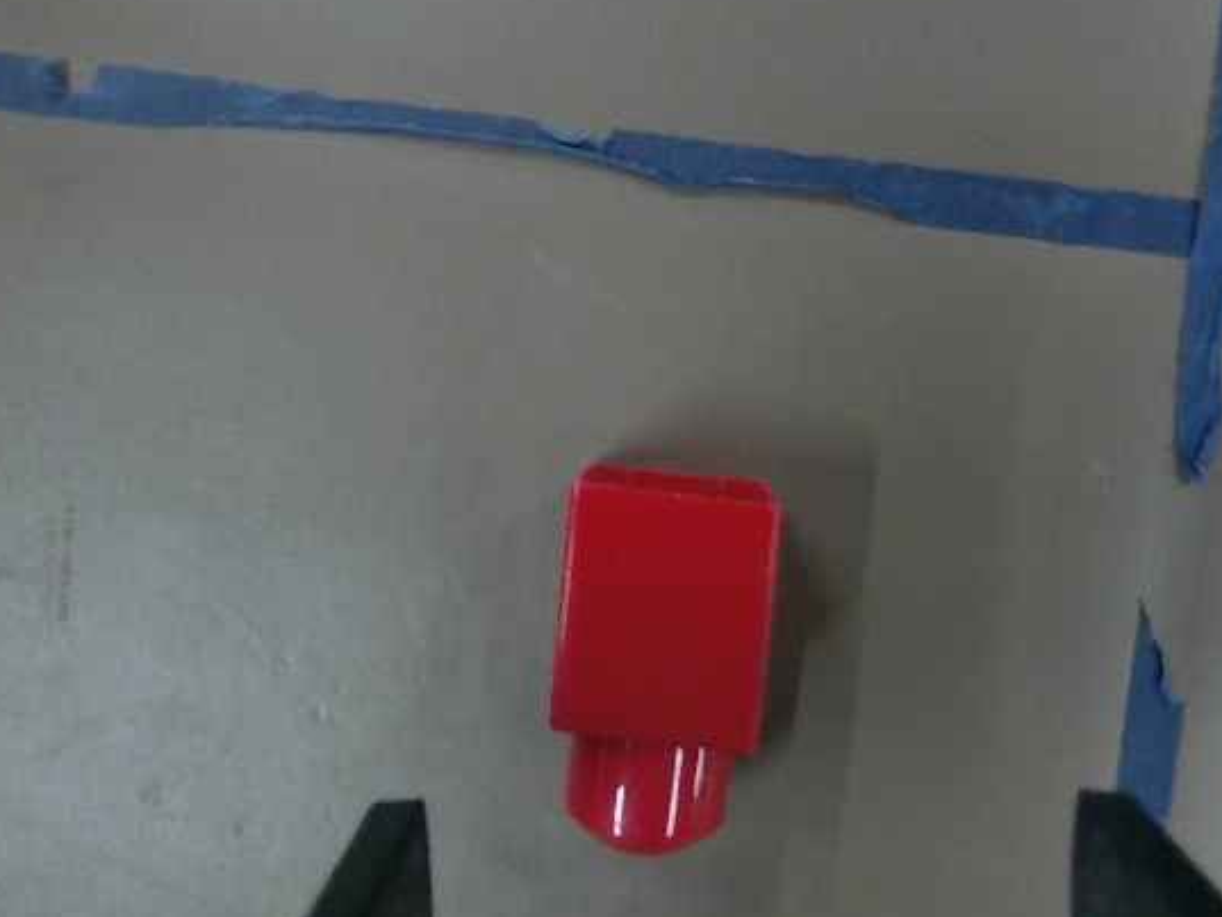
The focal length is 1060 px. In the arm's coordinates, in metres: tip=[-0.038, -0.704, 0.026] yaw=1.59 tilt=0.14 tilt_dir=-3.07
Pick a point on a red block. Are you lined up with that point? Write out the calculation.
Red block: at (658, 676)
Where the gripper would land: (741, 803)
Offset right in the image ≈ -0.013 m
Offset up in the image ≈ 0.023 m
Image right, in the arm's axes = (cos(yaw), sin(yaw)) = (cos(1.59), sin(1.59)) = (-0.019, 1.000)
Image up, in the arm's axes = (-sin(yaw), cos(yaw)) = (-1.000, -0.019)
Move = offset right × image right + offset up × image up = -0.013 × (-0.019, 1.000) + 0.023 × (-1.000, -0.019) = (-0.023, -0.013) m
Goal = tip + move = (-0.038, -0.704) + (-0.023, -0.013) = (-0.061, -0.717) m
Distance to move = √((-0.023)² + (-0.013)²) = 0.026 m
Lined up (within 0.02 m)? 0.026 ≥ 0.02, so no
